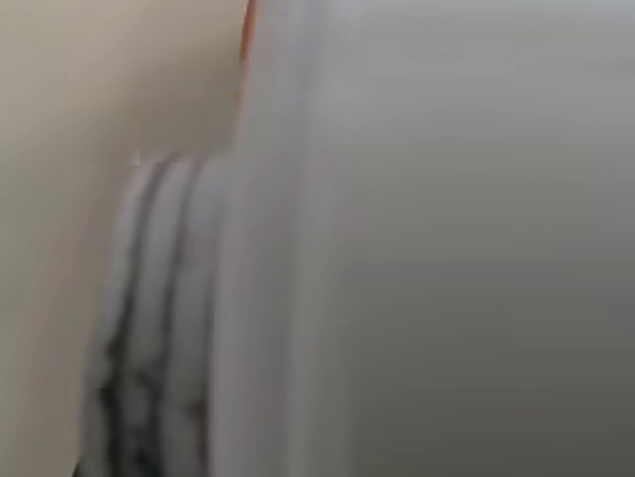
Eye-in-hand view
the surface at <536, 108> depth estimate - 4.8 cm
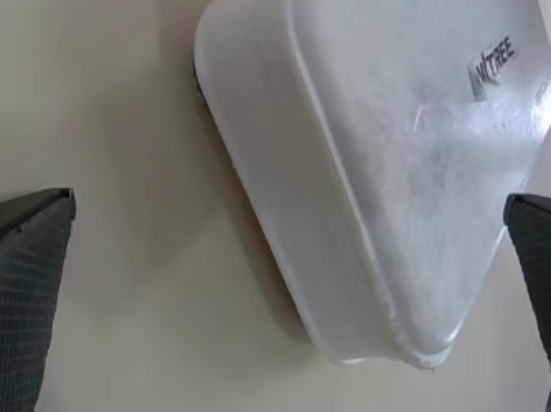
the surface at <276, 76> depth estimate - 10.8 cm
